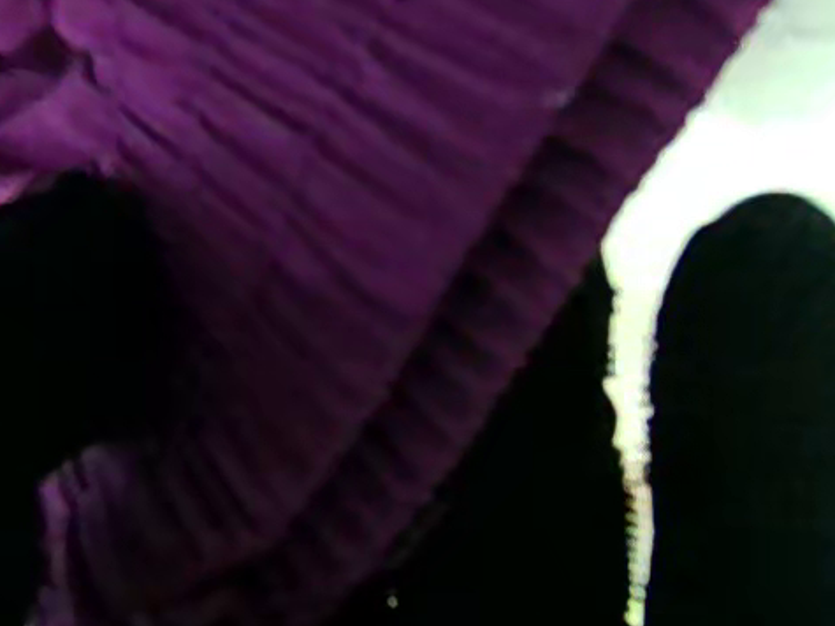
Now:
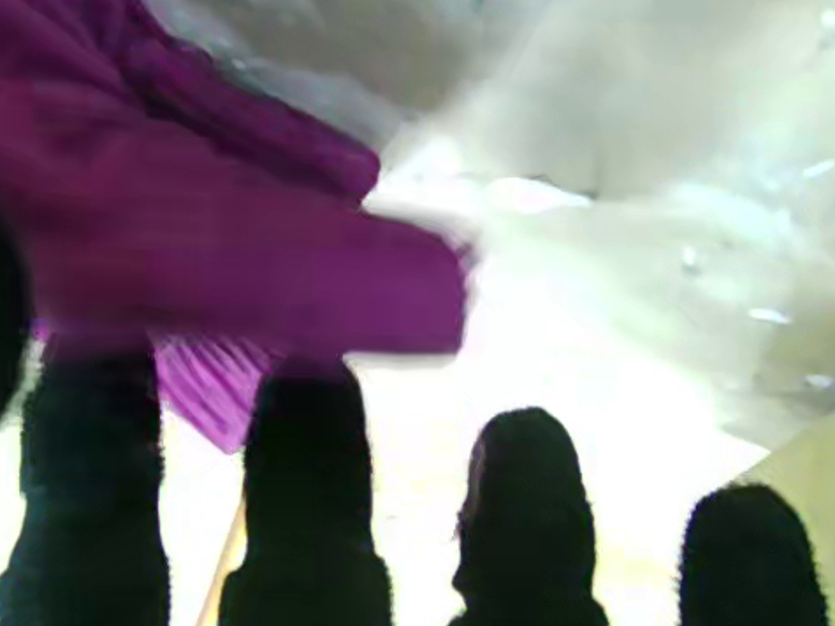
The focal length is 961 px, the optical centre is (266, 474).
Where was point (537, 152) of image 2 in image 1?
out of view
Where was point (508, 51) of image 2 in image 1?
out of view
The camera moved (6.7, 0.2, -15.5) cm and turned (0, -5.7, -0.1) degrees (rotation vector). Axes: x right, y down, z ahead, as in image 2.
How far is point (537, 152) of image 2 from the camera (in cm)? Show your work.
Match in image 1: out of view, so can't triangulate
Depth ≈ 15.1 cm
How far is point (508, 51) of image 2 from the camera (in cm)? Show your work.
Match in image 1: out of view, so can't triangulate
Depth ≈ 13.2 cm
